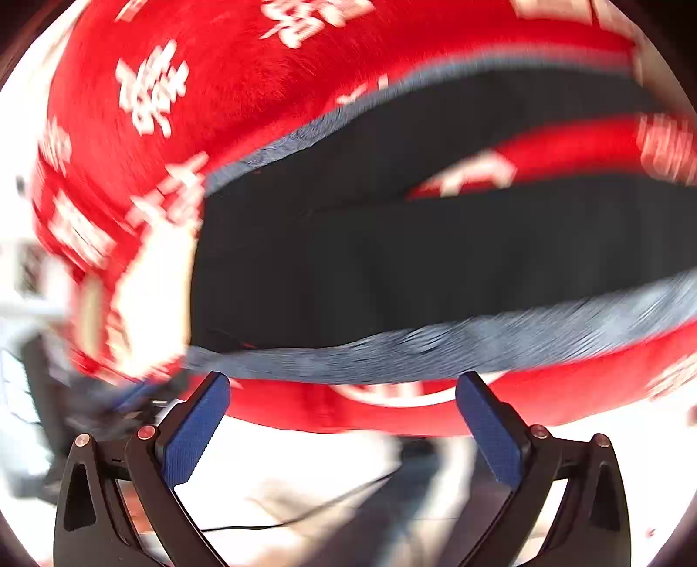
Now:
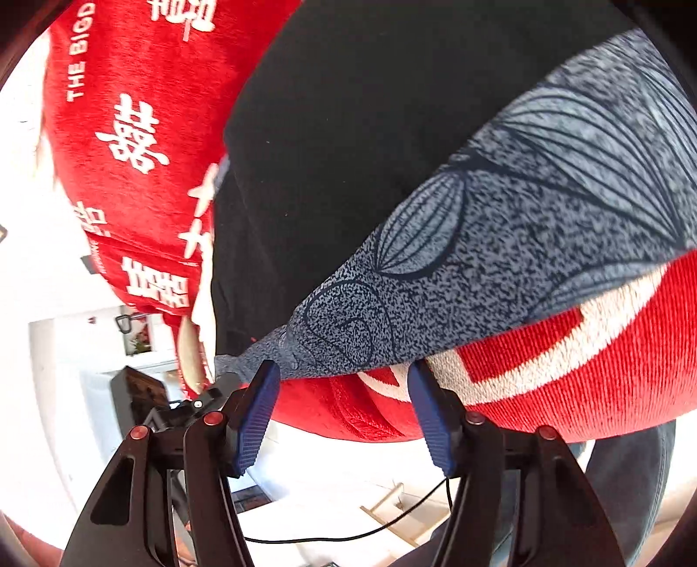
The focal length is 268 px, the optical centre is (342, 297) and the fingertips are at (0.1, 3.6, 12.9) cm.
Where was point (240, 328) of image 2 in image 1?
[225, 330]
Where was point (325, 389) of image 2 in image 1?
[303, 391]
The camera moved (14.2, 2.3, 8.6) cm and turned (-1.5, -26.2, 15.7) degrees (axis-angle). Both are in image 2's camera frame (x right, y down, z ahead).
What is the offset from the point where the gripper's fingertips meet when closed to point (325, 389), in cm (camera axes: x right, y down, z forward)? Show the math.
Match in image 1: (303, 391)
Lens distortion: small
With the camera's turn undone = (303, 391) rotated by (1.5, 26.2, -15.7) degrees = (455, 379)
Disparity in x = 455 - 325 = 130 px
Pixels from centre = 455 - 342 = 113 px
Depth = (focal length * move right - pixels from centre * move ahead) / disparity = (268 * 14.2 - 113 * 8.6) / 130 = (3805.6 - 971.8) / 130 = 2833.8 / 130 = 21.8 cm
Right of the camera ~ -1.4 cm
Down from the camera ~ 7.8 cm
From the fingertips = (right, down, depth) - fingertips = (-1.4, 7.8, 21.8) - (0.1, 3.6, 12.9) = (-1.5, 4.2, 8.9) cm
Is that point where the fingertips would close? no
